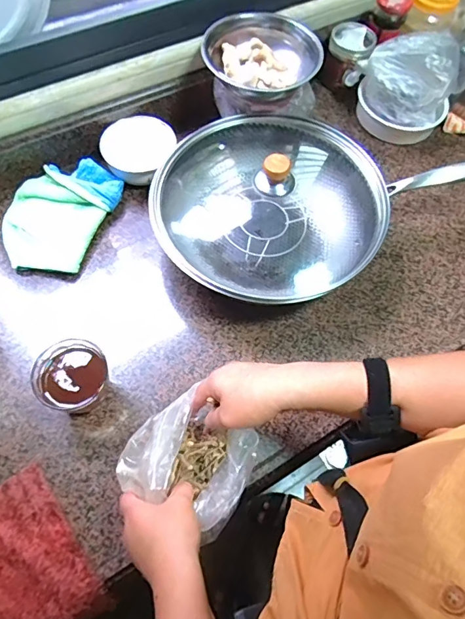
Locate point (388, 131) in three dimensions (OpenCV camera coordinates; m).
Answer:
(0.291, -0.334, 0.829)

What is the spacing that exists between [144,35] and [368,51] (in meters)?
0.414

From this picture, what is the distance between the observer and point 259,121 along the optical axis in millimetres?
716

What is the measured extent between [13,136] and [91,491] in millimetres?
540

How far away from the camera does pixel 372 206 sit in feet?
2.156

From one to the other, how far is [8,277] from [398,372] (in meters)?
0.569

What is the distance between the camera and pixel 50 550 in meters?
0.509

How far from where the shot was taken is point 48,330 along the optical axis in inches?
25.32

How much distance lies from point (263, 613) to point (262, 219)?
54.6cm

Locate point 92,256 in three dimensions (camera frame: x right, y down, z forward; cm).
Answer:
(-21.7, -8.2, 68.9)

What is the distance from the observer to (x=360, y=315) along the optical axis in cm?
67.2

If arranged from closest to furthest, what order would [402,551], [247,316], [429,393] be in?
1. [402,551]
2. [429,393]
3. [247,316]

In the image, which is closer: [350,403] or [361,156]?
[350,403]

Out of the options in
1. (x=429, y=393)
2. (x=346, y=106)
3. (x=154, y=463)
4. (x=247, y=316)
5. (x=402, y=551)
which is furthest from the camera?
(x=346, y=106)

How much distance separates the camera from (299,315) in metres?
0.666

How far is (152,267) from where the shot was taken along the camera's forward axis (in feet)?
2.371

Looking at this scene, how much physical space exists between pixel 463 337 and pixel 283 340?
0.892ft

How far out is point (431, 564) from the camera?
0.219 m

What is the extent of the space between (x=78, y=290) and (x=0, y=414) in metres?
0.203

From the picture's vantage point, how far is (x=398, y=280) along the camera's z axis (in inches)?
27.73

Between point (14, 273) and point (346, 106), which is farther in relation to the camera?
point (346, 106)

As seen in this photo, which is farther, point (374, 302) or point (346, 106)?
point (346, 106)

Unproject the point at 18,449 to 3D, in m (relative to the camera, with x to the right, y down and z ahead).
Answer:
(-0.271, 0.177, 0.561)
